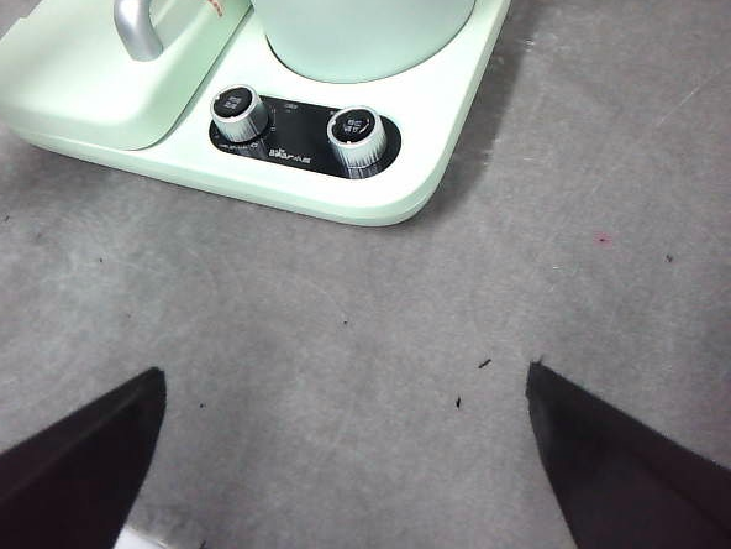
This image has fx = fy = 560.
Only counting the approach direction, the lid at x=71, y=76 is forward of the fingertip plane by 304 mm.
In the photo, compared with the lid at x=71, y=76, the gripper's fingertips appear lower.
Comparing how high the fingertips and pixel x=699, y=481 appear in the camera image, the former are higher.
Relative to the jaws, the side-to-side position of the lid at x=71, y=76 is 191 mm to the left.
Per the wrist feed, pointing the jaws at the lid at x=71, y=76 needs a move up.
